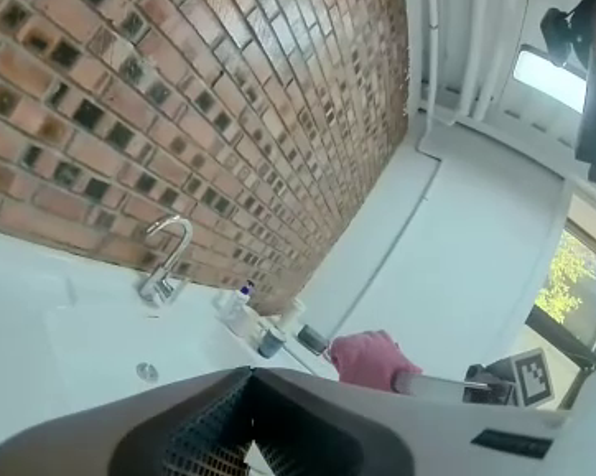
The estimated depth of pixel 376,236 from the camera is 190 centimetres.
In this image, the depth of the cloth at 372,356 is roughly 26 centimetres.
The z-distance from the camera to pixel 147,358 is 47 centimetres.
Measured point to point, pixel 237,317 and the cloth at 372,356 are 69 centimetres apart.
The distance between the camera and pixel 152,66 comes out to 38 centimetres.
Between pixel 237,317 and pixel 443,320, the object deeper in the scene is pixel 443,320.
